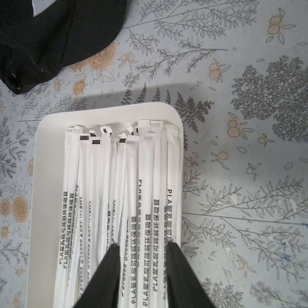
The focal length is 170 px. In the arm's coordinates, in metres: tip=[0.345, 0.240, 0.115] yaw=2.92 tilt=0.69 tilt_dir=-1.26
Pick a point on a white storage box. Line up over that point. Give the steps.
White storage box: at (43, 187)
Where the gripper would land: (177, 217)
Error right in the picture ≈ -0.170 m
Error up in the picture ≈ 0.025 m
Picture right, in the arm's axes = (cos(yaw), sin(yaw)) = (cos(2.92), sin(2.92)) = (-0.976, 0.220)
Picture up, in the arm's axes = (-sin(yaw), cos(yaw)) = (-0.220, -0.976)
Move = error right × picture right + error up × picture up = -0.170 × (-0.976, 0.220) + 0.025 × (-0.220, -0.976) = (0.160, -0.062) m
Goal = tip + move = (0.345, 0.240) + (0.160, -0.062) = (0.505, 0.178) m
Length of the move = √(0.160² + (-0.062)²) = 0.172 m
Lined up already (within 0.02 m)? 0.172 ≥ 0.02, so no
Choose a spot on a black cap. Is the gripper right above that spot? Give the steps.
Black cap: at (33, 35)
Where the gripper would land: (177, 217)
Error right in the picture ≈ -0.171 m
Error up in the picture ≈ 0.205 m
Picture right, in the arm's axes = (cos(yaw), sin(yaw)) = (cos(2.92), sin(2.92)) = (-0.976, 0.220)
Picture up, in the arm's axes = (-sin(yaw), cos(yaw)) = (-0.220, -0.976)
Move = error right × picture right + error up × picture up = -0.171 × (-0.976, 0.220) + 0.205 × (-0.220, -0.976) = (0.122, -0.238) m
Goal = tip + move = (0.345, 0.240) + (0.122, -0.238) = (0.467, 0.002) m
Length of the move = √(0.122² + (-0.238)²) = 0.267 m
Lined up (within 0.02 m)? 0.267 ≥ 0.02, so no
